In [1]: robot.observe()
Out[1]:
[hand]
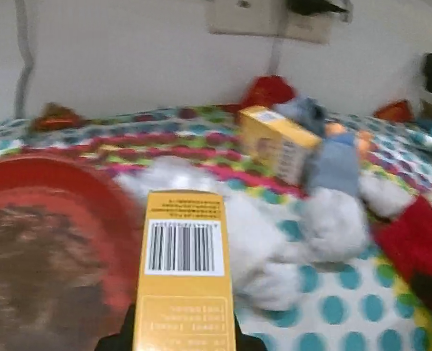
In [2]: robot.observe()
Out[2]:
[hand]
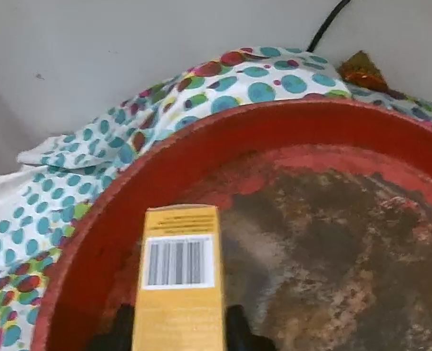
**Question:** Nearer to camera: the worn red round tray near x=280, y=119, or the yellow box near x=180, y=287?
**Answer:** the yellow box

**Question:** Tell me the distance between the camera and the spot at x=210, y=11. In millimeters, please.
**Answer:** 320 mm

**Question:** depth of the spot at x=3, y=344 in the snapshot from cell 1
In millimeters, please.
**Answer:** 143 mm

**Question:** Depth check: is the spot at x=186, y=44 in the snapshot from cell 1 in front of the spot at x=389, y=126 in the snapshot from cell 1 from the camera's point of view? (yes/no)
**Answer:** yes

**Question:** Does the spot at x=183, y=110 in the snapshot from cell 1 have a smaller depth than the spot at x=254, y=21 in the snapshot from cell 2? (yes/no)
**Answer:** no

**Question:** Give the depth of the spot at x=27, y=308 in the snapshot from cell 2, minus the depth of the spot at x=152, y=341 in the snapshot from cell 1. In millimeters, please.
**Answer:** 144 mm

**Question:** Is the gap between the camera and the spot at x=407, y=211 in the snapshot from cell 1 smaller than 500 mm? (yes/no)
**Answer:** yes

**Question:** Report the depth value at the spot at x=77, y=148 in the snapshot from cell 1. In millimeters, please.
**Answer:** 335 mm

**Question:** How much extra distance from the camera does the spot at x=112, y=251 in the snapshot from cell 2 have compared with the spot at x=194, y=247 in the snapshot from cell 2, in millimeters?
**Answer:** 40 mm

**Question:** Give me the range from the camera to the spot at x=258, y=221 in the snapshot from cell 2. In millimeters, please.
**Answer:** 174 mm

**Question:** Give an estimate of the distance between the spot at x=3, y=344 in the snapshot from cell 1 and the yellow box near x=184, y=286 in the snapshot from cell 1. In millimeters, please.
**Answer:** 178 mm

